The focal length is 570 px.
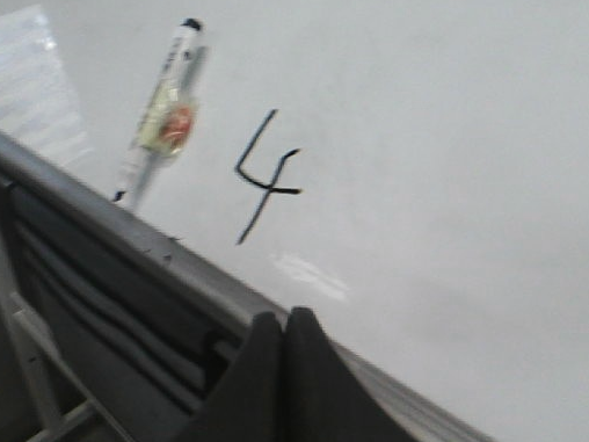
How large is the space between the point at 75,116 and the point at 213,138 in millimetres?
165

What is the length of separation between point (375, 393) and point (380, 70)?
16.8 centimetres

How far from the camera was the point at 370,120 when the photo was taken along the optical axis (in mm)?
306

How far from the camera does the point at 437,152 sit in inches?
11.02

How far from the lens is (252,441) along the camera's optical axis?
0.071m

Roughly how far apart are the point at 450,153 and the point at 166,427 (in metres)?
0.446

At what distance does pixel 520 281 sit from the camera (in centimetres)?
24.4

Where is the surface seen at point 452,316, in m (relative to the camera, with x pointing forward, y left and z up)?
(0.257, -0.070, -0.042)

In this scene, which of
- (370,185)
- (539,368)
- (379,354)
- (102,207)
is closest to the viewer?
(539,368)

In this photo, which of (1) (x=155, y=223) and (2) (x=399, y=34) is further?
(1) (x=155, y=223)

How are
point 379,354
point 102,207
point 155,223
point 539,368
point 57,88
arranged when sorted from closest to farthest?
point 539,368, point 379,354, point 155,223, point 102,207, point 57,88

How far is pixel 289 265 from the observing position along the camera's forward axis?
312 mm

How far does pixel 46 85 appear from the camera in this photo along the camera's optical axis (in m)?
0.509

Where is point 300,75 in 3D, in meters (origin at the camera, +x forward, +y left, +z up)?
(0.342, -0.004, 0.088)

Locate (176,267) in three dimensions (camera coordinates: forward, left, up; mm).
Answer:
(352, 73, -29)

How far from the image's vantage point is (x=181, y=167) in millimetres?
381

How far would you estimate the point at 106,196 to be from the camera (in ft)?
1.369

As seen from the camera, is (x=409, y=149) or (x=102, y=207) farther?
(x=102, y=207)

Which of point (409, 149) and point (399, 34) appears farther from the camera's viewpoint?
point (399, 34)

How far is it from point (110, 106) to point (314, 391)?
0.405 metres

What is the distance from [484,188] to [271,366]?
0.198 meters

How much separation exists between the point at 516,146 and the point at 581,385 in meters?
0.103

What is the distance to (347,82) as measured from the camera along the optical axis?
321mm
